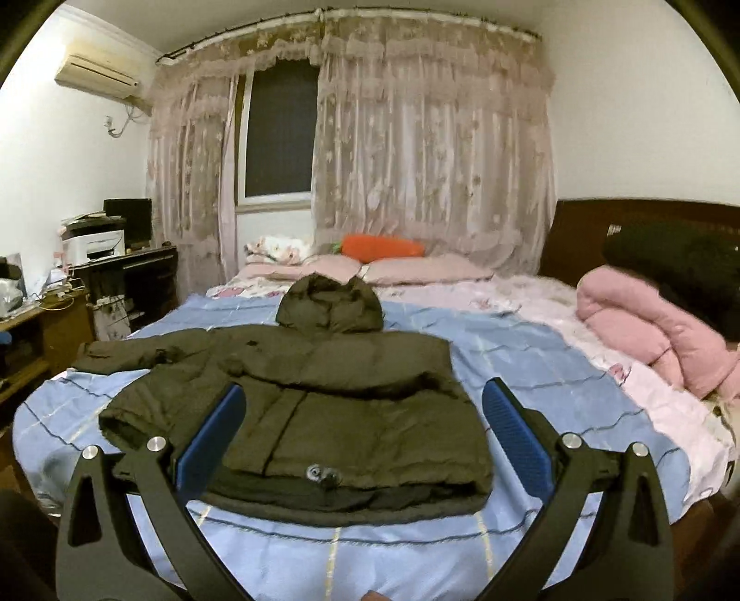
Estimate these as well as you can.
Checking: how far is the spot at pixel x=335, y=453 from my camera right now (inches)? 12.2
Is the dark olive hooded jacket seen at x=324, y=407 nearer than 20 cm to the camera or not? no
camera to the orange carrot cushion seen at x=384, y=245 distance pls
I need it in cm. 165.8
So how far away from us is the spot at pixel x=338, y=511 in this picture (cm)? 23.6
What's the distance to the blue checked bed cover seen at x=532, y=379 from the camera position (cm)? 51.3
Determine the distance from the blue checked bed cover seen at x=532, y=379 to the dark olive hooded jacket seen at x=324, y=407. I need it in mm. 428
